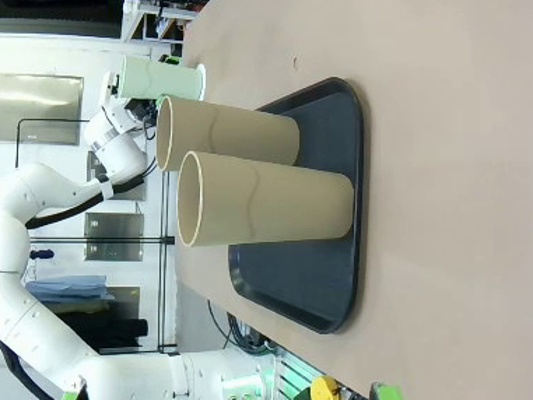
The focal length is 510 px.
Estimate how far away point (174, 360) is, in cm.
100.3
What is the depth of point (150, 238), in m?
4.427
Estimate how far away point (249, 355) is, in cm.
102.2
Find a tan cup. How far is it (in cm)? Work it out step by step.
Position in the image: (190, 125)
Opposite edges: (157, 133), (298, 133)
Apparent size = 298 − 157 = 141 px
Real size ≈ 16.8 cm
Distance = focal length × real size / apparent size = 510 × 16.8 / 141 = 60.8 cm
